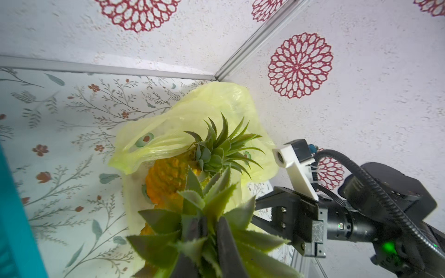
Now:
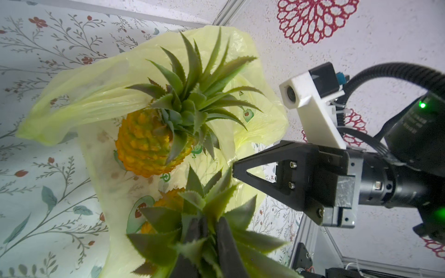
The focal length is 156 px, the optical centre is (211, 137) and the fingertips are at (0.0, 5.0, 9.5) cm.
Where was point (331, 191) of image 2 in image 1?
[309, 231]
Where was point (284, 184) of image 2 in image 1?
[278, 223]
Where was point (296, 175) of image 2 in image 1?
[286, 217]
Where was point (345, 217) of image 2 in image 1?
[319, 250]
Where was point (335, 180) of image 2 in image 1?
[310, 223]
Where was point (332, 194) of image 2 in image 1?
[309, 233]
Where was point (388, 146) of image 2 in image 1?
[346, 197]
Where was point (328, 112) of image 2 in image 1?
[305, 173]
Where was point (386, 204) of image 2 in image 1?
[350, 239]
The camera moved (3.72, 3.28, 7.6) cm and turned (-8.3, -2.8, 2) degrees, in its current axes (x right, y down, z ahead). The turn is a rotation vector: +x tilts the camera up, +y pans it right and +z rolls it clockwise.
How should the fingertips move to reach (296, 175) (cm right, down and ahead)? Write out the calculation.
Same point in image 1: (286, 217)
Lens distortion: small, but non-square pixels can throw off triangulation
Estimated depth ≈ 16.6 cm
Right of the camera ≈ 9.1 cm
Down from the camera ≈ 3.8 cm
Offset = (right, down, depth) − fingertips = (9.1, 3.8, 16.6) − (0.0, 5.0, 9.5) = (9.1, -1.2, 7.1) cm
Between the fingers? no
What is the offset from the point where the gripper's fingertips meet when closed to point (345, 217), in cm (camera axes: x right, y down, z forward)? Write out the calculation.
Same point in image 1: (319, 250)
Lens distortion: small
Corrected for the turn = (319, 250) rotated by (8.3, 2.8, -2) degrees = (324, 218)
Disparity in x = 324 − 345 = -21 px
Pixels from centre = 324 − 211 = 113 px
Depth = (focal length × move right − pixels from centre × move ahead) ÷ disparity = (156 × 3.72 − 113 × 7.6) ÷ (-21) = (580.32 − 858.8) ÷ (-21) = -278.48 ÷ (-21) = 13.3 cm
Right of the camera ≈ 11.5 cm
Down from the camera ≈ 6.4 cm
Offset = (right, down, depth) − fingertips = (11.5, 6.4, 13.3) − (0.0, 5.0, 9.5) = (11.5, 1.4, 3.8) cm
Between the fingers? no
